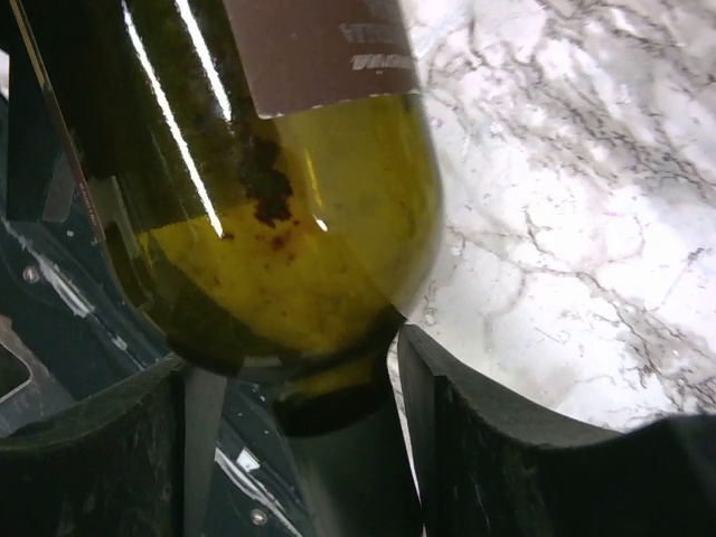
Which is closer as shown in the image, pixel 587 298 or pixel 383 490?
pixel 383 490

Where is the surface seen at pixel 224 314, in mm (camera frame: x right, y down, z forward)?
(-25, 9, 88)

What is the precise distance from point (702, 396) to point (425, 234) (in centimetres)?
28.2

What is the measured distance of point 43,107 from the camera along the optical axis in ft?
0.436

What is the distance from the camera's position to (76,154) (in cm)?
8.6

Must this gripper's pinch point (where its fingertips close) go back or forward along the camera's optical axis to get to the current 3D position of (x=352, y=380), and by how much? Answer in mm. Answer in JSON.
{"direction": "back", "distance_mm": 42}

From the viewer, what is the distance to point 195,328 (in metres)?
0.090

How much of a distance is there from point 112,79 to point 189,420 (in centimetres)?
6.9

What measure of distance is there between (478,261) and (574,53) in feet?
0.412

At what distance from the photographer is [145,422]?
0.081 metres

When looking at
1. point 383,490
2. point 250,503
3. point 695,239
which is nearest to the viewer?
point 383,490

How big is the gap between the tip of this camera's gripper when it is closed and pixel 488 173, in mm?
182

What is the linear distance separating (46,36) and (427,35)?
0.782ft

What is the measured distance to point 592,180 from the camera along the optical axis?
28.2cm

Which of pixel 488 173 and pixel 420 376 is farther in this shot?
pixel 488 173

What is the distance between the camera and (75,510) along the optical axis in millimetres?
59

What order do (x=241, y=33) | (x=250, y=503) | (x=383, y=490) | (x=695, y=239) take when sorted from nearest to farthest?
(x=241, y=33) < (x=383, y=490) < (x=695, y=239) < (x=250, y=503)

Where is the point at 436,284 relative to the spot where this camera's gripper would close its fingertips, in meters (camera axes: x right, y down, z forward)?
(0.061, -0.010, 0.155)

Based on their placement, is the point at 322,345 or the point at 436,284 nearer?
the point at 322,345

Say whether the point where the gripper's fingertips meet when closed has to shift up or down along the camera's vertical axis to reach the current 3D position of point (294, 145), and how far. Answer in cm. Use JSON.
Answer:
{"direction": "up", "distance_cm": 4.1}

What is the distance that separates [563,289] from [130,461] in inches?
10.69

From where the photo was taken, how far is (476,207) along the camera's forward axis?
29.2 centimetres

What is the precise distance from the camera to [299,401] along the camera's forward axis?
10.6cm

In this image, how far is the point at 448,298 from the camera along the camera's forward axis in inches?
11.97

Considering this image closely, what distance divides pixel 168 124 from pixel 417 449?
0.090 meters

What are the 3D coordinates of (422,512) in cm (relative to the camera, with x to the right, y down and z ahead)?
(1.6, 6.0, 11.9)

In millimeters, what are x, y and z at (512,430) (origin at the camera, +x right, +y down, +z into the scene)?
(22, 23, 69)
